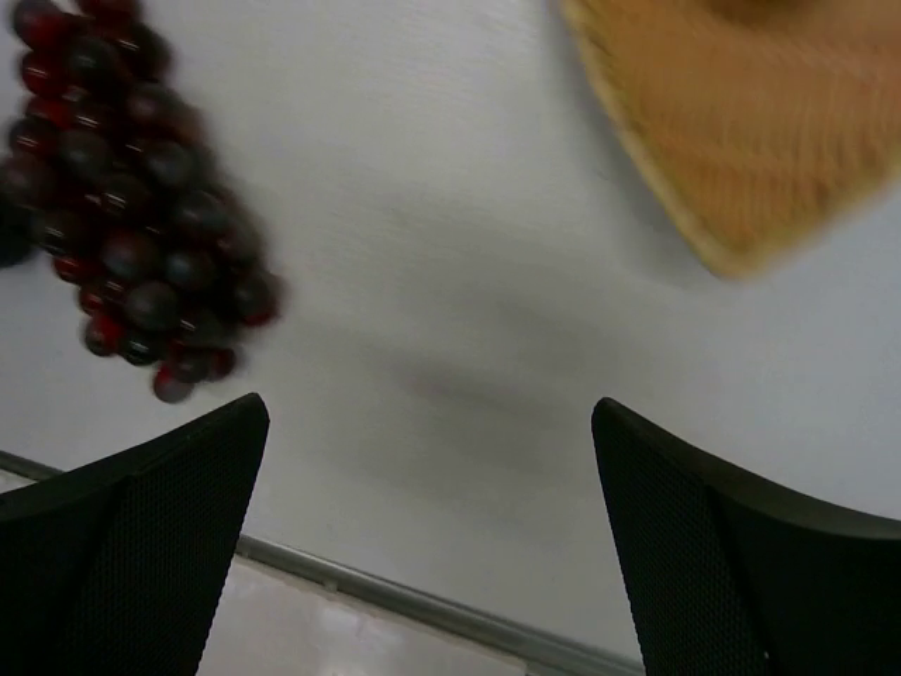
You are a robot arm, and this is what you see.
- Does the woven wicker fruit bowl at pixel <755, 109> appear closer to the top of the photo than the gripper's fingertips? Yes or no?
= Yes.
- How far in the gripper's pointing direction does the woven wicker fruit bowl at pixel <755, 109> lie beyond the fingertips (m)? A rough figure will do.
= 0.10
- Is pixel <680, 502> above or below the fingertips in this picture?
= Below.
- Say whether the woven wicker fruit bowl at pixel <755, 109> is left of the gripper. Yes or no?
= No.
